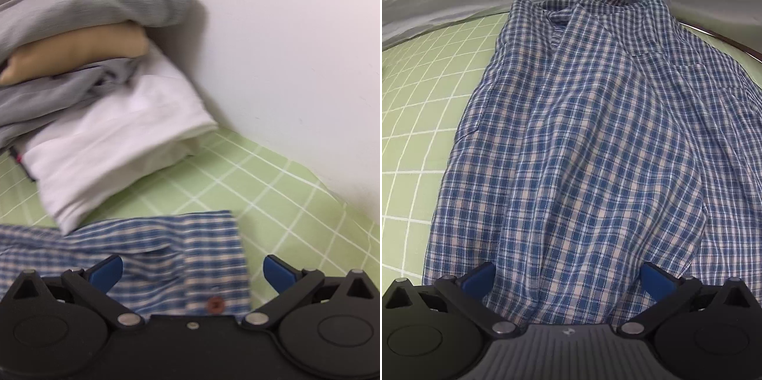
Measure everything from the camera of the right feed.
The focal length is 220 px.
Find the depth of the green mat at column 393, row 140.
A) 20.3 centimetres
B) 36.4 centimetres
A
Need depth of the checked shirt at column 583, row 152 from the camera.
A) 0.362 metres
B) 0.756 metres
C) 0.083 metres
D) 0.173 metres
D
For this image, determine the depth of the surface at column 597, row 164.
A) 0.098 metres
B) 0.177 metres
B
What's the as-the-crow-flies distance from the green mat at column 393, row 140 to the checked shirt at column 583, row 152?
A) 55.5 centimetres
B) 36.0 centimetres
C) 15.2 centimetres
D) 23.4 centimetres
D
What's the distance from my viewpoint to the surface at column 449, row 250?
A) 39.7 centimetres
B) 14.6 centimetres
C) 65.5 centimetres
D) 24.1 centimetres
B
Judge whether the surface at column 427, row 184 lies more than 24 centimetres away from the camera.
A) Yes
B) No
B
